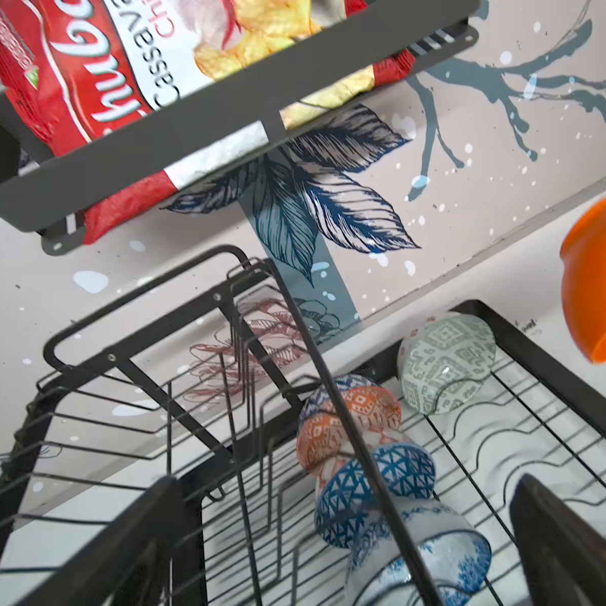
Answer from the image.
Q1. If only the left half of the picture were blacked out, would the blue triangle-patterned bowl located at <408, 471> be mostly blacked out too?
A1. No

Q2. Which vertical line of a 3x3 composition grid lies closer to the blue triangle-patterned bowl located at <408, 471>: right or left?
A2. Right

